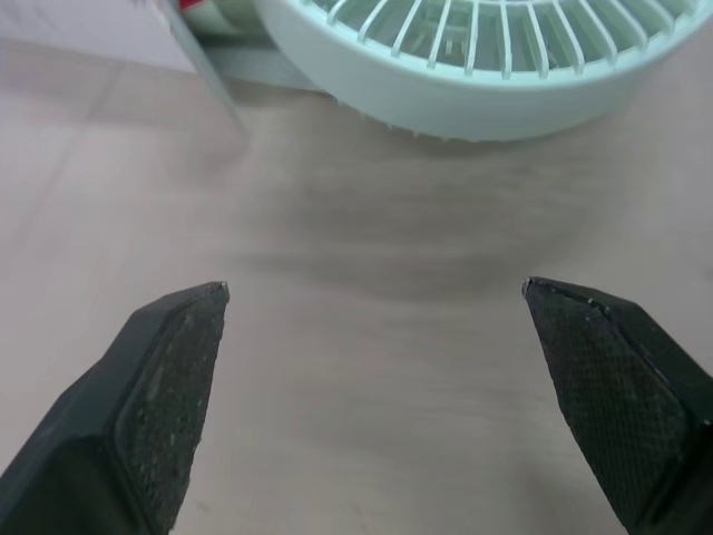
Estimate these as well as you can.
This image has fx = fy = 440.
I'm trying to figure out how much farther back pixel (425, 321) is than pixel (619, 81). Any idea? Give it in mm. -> approx. 36 mm
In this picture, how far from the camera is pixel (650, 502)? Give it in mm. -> approx. 62 mm
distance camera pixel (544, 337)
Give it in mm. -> approx. 94 mm
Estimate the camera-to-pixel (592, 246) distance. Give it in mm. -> approx. 133 mm
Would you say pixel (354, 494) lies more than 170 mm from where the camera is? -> no
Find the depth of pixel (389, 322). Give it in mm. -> approx. 141 mm
